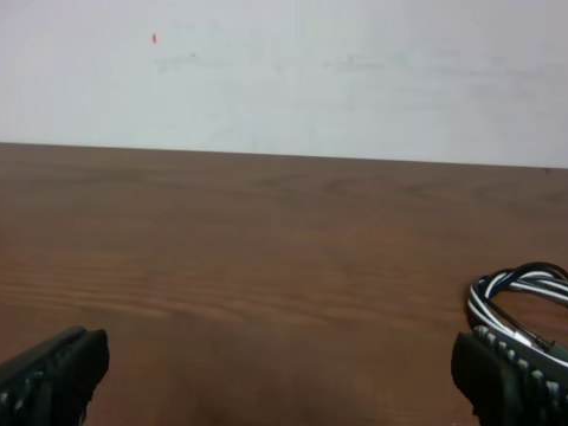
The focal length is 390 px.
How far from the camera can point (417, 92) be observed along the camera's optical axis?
22.18 inches

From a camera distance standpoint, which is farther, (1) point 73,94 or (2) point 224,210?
(1) point 73,94

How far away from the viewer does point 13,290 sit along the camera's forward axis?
1.109 ft

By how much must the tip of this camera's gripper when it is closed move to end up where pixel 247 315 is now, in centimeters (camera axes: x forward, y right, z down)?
(22.9, -2.9, 5.3)

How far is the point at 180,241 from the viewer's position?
40.9 cm

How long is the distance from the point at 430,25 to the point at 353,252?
340mm

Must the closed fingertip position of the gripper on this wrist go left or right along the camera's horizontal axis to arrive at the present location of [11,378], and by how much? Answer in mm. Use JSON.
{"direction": "left", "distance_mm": 48}

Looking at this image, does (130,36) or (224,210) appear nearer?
(224,210)

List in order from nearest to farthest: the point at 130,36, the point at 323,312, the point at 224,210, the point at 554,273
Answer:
the point at 323,312 → the point at 554,273 → the point at 224,210 → the point at 130,36

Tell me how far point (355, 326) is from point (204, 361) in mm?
125

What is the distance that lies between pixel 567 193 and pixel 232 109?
49.8 centimetres

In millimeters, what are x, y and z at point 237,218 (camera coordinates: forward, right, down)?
(452, -55, 6)

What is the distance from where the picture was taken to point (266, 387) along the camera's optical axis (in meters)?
0.268

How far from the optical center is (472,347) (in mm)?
94

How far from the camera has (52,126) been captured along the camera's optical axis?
60.2 centimetres

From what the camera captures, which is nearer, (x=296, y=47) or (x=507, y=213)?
(x=507, y=213)

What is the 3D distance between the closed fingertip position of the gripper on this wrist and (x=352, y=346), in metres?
0.225

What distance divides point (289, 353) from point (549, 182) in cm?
50.2

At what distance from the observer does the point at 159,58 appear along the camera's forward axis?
0.547m

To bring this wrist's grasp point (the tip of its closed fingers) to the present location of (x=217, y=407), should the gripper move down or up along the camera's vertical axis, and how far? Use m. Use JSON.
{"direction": "down", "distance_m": 0.096}

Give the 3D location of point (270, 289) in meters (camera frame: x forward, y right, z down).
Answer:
(0.352, -0.013, 0.070)

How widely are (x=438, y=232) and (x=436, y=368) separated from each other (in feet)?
0.629

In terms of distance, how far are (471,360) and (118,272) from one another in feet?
1.105

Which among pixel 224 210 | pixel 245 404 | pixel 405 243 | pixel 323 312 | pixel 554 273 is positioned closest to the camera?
pixel 245 404

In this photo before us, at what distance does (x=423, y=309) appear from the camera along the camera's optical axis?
33.8 cm

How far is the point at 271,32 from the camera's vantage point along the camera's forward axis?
526mm

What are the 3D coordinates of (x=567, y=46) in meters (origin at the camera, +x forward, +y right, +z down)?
(0.528, 0.393, -0.230)
